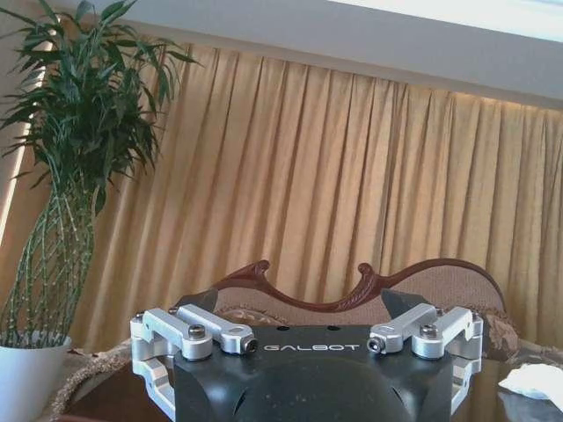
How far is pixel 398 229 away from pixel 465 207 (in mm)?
557

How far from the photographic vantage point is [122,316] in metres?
2.31

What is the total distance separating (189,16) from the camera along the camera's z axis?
2.10 meters

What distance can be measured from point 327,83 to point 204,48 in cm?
94.5

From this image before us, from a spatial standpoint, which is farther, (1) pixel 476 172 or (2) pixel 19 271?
(1) pixel 476 172

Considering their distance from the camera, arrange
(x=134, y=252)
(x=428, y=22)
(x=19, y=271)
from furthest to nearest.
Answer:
(x=134, y=252) → (x=428, y=22) → (x=19, y=271)

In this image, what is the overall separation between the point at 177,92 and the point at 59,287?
1508mm

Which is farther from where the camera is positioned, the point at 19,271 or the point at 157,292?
the point at 157,292

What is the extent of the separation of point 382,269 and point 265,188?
3.278 ft

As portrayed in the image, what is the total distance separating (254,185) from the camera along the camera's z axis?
2457mm

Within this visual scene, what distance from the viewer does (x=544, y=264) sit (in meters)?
2.51

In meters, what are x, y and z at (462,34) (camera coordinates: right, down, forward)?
(0.957, -0.969, 1.839)

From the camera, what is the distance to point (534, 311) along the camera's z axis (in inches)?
93.96

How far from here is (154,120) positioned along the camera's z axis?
2454mm

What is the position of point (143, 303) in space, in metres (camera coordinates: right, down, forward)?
(-0.919, 0.582, 2.264)

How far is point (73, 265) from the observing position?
1.72 m

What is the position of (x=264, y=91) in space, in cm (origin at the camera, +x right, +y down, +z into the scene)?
(-14.1, -90.3, 252.7)

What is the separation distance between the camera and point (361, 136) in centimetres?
250.2

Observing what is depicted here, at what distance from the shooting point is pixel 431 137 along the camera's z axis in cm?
257.8

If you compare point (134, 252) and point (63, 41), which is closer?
point (63, 41)

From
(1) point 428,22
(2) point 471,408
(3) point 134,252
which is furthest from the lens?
(3) point 134,252

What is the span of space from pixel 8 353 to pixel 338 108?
2.37m

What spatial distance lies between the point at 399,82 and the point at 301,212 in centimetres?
123.4
